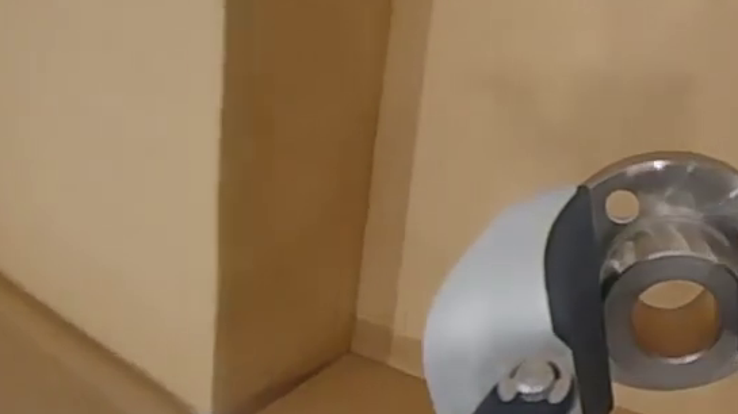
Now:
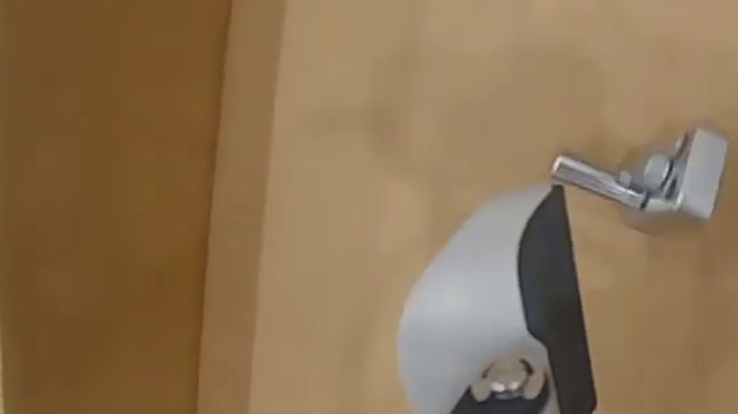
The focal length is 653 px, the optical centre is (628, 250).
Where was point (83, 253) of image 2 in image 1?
[287, 19]
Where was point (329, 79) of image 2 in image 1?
out of view
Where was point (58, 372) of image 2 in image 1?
[261, 125]
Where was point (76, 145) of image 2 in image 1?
out of view
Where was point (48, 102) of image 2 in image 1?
out of view
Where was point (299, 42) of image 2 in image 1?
out of view
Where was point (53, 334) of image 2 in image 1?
[259, 86]
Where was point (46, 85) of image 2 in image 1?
out of view
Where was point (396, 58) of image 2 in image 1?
out of view
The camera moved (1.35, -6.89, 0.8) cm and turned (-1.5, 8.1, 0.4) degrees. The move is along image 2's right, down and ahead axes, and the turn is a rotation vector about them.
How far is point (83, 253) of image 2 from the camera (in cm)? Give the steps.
Match in image 1: (287, 19)
Lens distortion: too large to triangulate
Estimated depth ≈ 15.3 cm
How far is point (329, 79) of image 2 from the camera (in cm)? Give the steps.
Match in image 1: out of view, so can't triangulate
Estimated depth ≈ 18.7 cm
